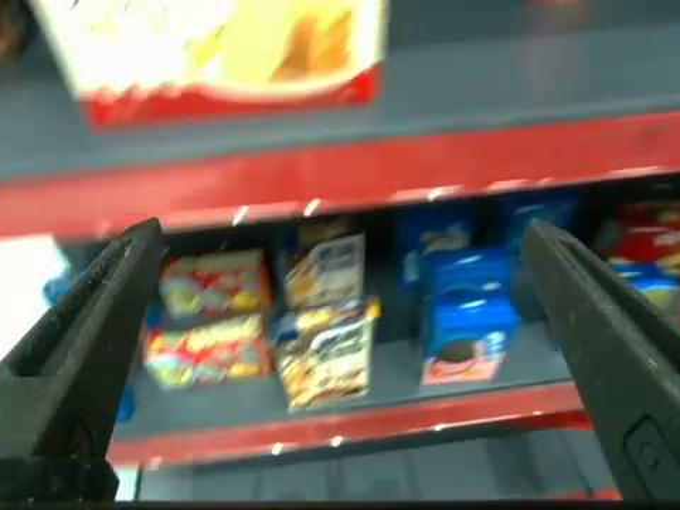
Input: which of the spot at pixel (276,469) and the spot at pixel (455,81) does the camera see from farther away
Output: The spot at pixel (276,469).
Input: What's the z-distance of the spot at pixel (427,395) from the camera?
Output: 0.609 meters.
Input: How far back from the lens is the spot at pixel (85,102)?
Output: 0.294 meters.
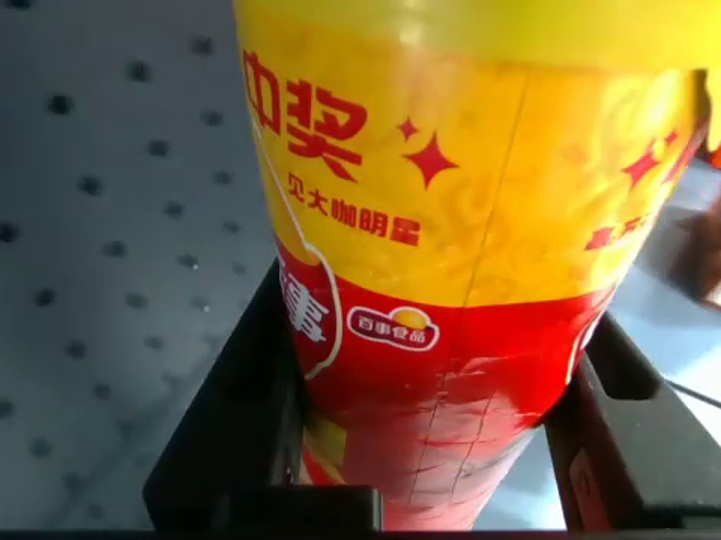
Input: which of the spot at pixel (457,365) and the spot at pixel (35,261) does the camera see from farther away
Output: The spot at pixel (35,261).
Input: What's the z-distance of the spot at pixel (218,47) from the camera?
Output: 0.166 meters.
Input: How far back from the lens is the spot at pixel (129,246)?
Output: 0.166 meters.
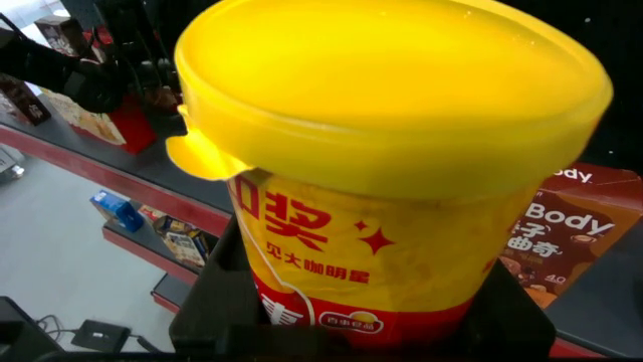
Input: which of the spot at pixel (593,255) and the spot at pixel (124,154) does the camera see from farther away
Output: The spot at pixel (124,154).
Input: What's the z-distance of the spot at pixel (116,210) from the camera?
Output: 0.868 meters.
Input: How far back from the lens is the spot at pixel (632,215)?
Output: 0.194 meters.
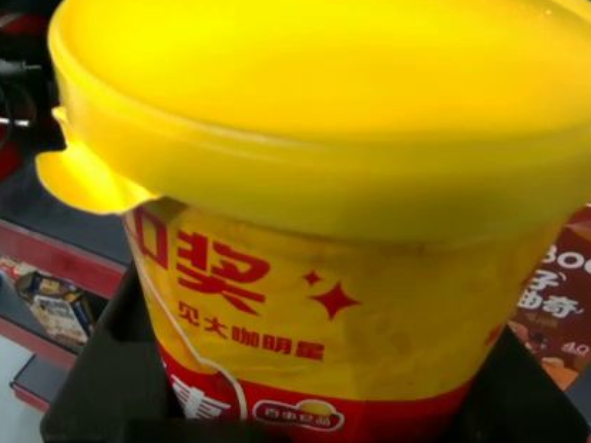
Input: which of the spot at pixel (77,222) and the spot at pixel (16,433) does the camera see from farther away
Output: The spot at pixel (16,433).
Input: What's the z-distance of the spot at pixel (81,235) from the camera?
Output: 0.508 meters.
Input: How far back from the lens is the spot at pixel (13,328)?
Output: 0.872 meters.
